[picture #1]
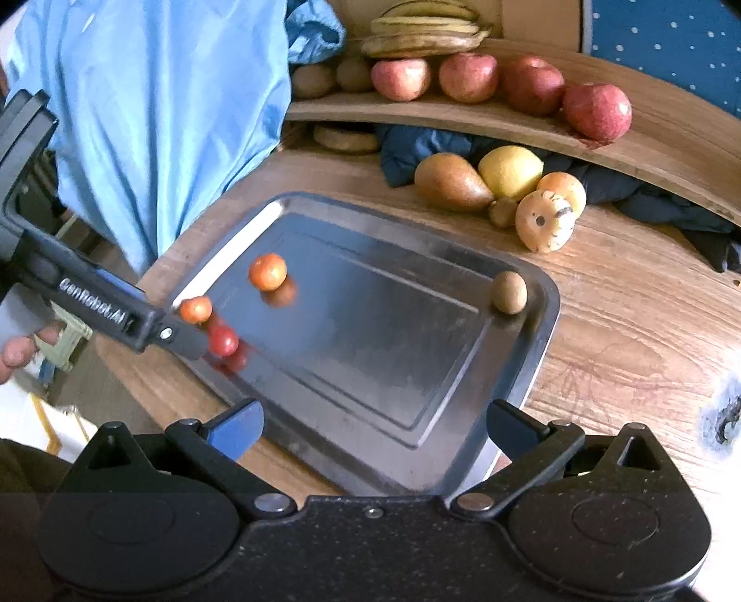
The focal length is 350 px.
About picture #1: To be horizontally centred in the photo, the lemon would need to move left.
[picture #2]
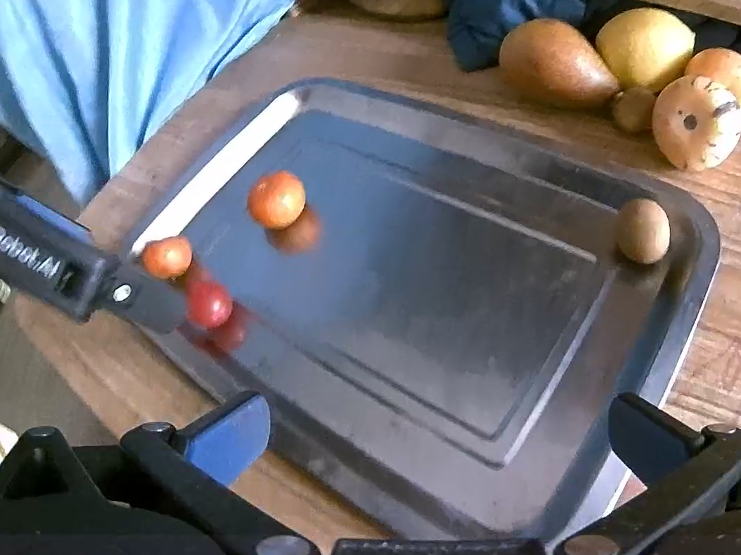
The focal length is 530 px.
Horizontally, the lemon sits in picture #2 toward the right.
